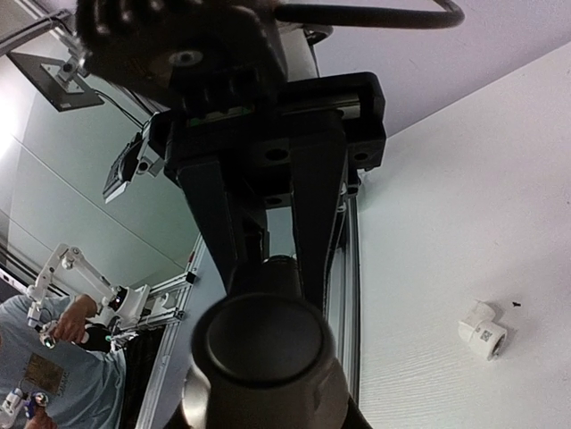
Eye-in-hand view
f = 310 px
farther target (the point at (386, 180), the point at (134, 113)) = the point at (134, 113)
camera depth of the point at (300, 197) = 10.5 cm
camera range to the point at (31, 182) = 155.8 cm
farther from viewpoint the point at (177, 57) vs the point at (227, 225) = the point at (227, 225)
